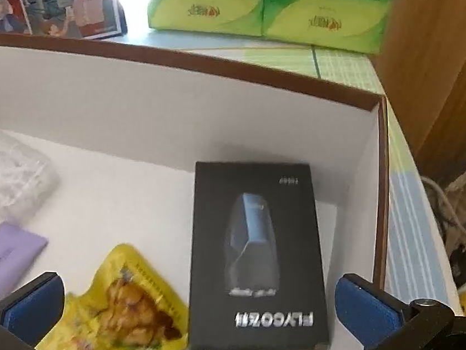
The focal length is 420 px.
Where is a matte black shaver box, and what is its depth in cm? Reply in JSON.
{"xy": [257, 282], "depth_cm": 23.4}
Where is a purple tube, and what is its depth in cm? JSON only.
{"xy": [14, 247], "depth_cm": 29.0}
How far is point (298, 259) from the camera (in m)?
0.243
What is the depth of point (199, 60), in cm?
24.6
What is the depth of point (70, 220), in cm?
31.4
